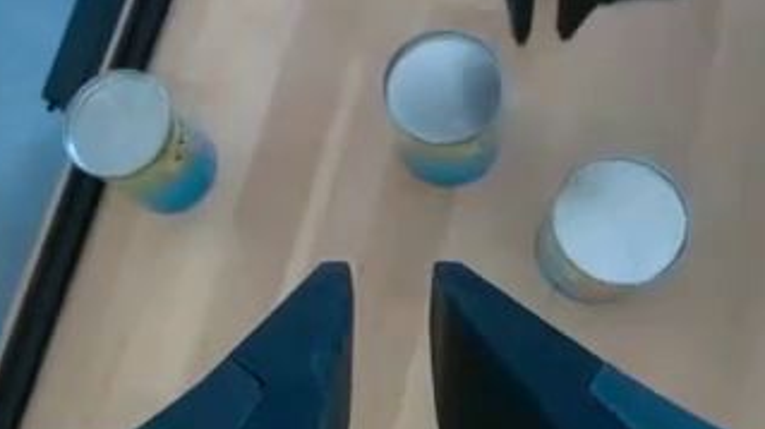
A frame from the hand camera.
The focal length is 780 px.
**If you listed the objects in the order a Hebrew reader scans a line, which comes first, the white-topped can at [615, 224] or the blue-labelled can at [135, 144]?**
the white-topped can

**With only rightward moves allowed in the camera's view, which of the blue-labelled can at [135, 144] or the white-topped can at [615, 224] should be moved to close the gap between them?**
the blue-labelled can

